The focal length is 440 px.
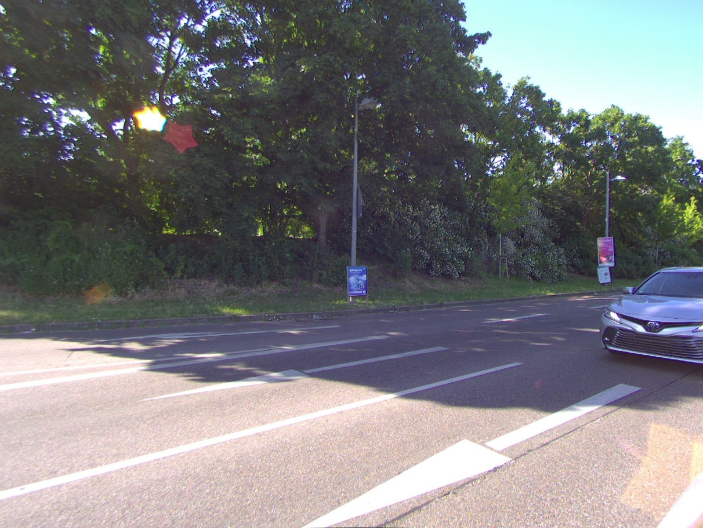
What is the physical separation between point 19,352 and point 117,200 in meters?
9.06

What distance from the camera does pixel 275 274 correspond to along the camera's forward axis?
15440 millimetres

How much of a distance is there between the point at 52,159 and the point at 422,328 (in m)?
13.6

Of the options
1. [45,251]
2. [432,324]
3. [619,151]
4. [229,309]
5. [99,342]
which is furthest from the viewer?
[619,151]

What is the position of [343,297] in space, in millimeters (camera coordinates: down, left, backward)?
(1069, 257, -14575)

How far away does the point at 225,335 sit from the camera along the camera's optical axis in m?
8.71

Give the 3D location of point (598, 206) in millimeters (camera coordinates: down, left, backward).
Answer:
(-4033, -18031, -31321)

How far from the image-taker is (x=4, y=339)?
824cm

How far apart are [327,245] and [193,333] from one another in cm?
1060

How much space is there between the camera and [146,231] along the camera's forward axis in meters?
16.6

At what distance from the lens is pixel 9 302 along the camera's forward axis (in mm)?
10839

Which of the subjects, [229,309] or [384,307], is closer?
[229,309]

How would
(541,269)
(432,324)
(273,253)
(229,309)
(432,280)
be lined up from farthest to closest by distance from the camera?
1. (541,269)
2. (432,280)
3. (273,253)
4. (229,309)
5. (432,324)

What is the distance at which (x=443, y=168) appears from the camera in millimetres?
15180

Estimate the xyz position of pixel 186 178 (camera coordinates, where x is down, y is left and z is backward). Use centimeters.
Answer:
(-219, 443, -1181)

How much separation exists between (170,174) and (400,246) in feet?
35.1

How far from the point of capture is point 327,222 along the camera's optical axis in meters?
16.8

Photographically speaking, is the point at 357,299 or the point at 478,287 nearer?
the point at 357,299

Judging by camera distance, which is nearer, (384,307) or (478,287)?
(384,307)

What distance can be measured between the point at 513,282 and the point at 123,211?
56.4 ft

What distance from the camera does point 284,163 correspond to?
13947 millimetres

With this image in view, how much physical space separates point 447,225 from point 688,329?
1632 centimetres

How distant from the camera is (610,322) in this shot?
6.76 meters
